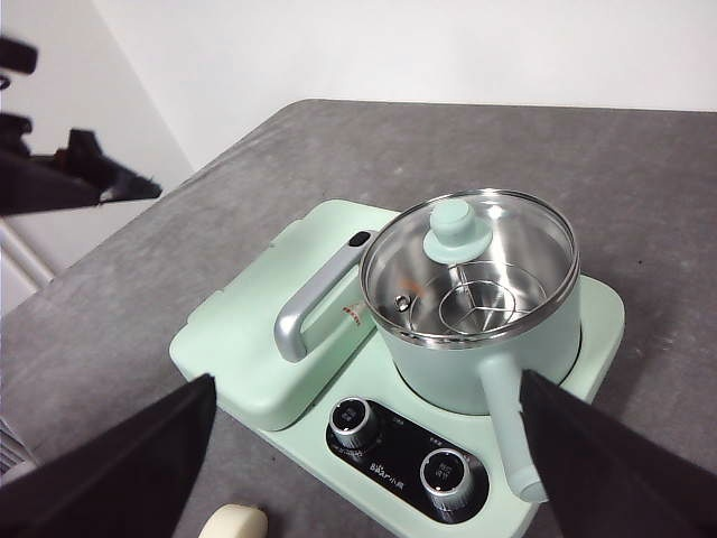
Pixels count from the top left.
Query: quick q: the spot at pixel (441,433) farther from cam than the spot at pixel (34,433)? (yes/no)
Result: No.
Query: Between the spot at pixel (241,442) and the black control panel @ (399,447), what's closest to the camera? Answer in a sentence.
Result: Between the spot at pixel (241,442) and the black control panel @ (399,447), the one more in the foreground is the black control panel @ (399,447).
Query: Say which is nearer to the lens: the spot at pixel (151,378) or the spot at pixel (496,230). Answer in a sentence.
Result: Of the spot at pixel (151,378) and the spot at pixel (496,230), the one in front from the camera's view is the spot at pixel (496,230).
Query: Tell me if the spot at pixel (452,167) is nearer to the camera than 0.5 m. (yes/no)
Result: No.
Query: Work out how far the spot at pixel (493,371) is from the camera's viewpoint. (in m) Answer in a sentence.
Result: The picture puts the spot at pixel (493,371) at a depth of 0.320 m.
Query: How much distance lies between the black control panel @ (399,447) and the spot at pixel (151,378), point to point, in m? Answer in a sentence.
Result: The direct distance between the black control panel @ (399,447) and the spot at pixel (151,378) works out to 0.350 m.
